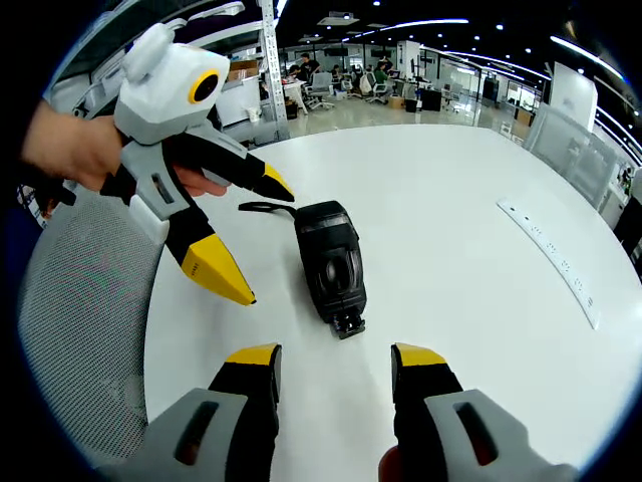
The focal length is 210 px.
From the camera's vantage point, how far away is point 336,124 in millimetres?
3064

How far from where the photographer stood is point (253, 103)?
98.0 cm

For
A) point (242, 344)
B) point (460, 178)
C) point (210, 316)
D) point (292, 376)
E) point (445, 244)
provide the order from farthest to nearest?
point (460, 178)
point (445, 244)
point (210, 316)
point (242, 344)
point (292, 376)

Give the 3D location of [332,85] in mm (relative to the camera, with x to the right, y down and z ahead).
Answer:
(84, -3798, 4004)

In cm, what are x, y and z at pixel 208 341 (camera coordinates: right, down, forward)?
(-12.4, 9.8, 17.8)

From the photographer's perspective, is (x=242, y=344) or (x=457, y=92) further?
(x=457, y=92)

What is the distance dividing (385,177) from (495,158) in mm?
393

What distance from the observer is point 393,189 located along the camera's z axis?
32.3cm

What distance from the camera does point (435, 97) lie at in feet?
11.088

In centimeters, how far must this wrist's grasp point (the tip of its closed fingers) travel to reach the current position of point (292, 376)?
6.7

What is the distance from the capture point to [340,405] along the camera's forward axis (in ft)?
0.447

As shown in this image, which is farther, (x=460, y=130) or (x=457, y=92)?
(x=457, y=92)

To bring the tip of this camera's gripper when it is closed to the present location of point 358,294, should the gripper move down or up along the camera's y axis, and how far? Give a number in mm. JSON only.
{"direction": "up", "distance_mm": 23}

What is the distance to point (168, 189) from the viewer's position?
95 mm

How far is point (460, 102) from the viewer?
3.753m

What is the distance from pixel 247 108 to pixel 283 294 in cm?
121.3

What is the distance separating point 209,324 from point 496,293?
319 millimetres

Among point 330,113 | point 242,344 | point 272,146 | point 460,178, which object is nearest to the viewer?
point 242,344

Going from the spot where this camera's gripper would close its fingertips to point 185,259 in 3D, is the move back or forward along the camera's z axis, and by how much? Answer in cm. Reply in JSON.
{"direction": "back", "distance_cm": 3.0}

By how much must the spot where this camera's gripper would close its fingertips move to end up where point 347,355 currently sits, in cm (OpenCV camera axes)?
(1.2, 3.2, 4.0)

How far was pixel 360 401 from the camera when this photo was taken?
5.40 inches

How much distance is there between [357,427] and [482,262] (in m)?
0.225

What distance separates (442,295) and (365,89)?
5371mm

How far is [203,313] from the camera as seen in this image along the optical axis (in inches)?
7.91

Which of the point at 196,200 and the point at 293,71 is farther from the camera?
the point at 293,71

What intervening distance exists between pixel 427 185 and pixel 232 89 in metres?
1.170

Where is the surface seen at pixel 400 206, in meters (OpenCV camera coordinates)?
(0.104, -0.058, 0.292)
